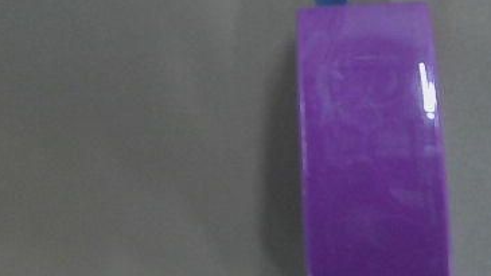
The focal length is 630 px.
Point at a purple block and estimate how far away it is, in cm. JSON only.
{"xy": [374, 197], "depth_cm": 14.8}
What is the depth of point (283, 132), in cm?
18.0
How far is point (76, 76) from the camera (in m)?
0.177
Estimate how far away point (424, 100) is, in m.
0.152
